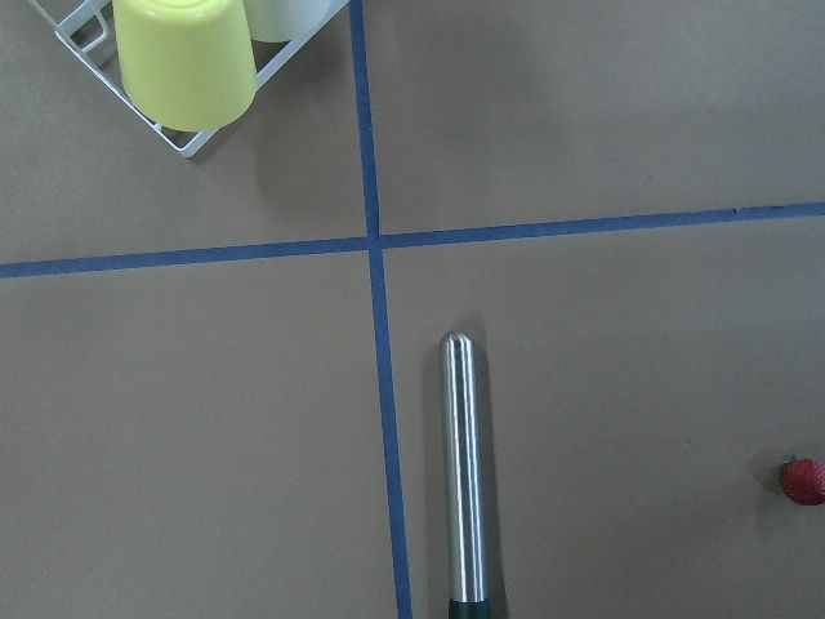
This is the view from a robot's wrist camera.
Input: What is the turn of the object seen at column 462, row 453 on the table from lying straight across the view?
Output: 88 deg
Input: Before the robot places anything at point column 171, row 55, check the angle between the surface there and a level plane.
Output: 61 deg
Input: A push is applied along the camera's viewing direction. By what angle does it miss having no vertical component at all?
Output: 83 deg
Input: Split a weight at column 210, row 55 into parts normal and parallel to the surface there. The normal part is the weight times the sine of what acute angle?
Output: 21 deg
